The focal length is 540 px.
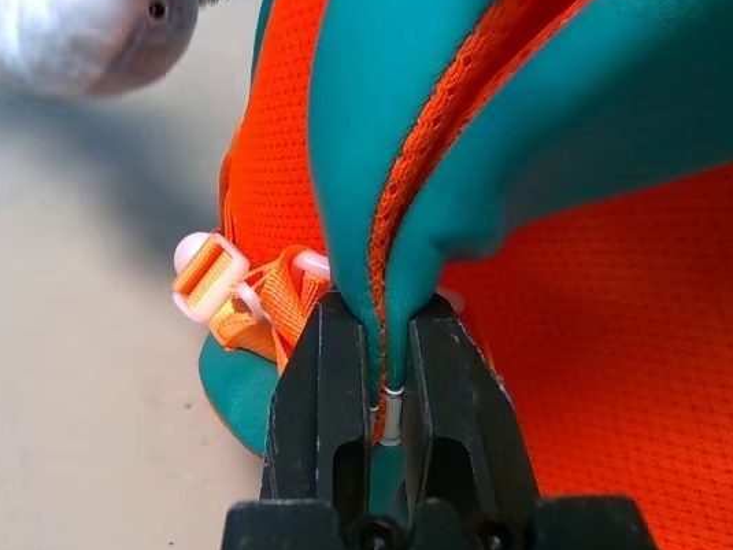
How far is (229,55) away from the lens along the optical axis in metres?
0.459

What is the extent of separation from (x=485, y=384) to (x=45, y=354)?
0.224 metres

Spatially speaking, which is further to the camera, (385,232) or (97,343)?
(97,343)

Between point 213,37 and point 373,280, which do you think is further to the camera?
point 213,37

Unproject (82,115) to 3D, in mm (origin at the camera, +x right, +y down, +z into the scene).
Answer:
(-195, -109, 358)

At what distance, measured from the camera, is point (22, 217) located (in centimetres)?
28.8

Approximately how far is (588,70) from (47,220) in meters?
0.298

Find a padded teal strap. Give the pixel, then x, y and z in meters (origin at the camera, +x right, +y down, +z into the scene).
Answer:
(506, 147), at (0.022, -0.020, 0.085)

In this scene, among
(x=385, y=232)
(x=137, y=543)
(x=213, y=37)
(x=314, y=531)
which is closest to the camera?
(x=314, y=531)

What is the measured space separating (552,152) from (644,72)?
0.64 inches

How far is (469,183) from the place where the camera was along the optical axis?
8.7 centimetres

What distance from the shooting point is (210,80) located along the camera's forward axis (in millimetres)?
425

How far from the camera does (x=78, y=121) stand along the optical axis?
0.353 meters

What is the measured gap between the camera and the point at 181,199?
0.330 m

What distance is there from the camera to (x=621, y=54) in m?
0.078

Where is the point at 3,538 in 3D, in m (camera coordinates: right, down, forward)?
(-0.132, 0.096, 0.188)

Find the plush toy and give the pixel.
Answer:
(88,10)

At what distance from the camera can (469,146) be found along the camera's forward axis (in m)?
0.086
